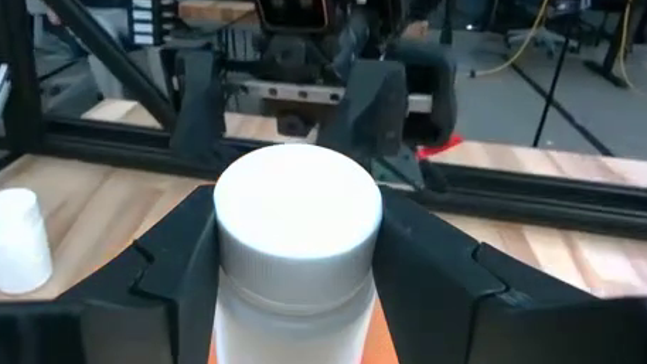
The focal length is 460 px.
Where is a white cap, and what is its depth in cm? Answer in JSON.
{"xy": [298, 197], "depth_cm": 9.8}
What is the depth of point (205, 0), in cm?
153.6
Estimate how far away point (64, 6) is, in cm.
45.7
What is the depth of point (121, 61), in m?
0.46
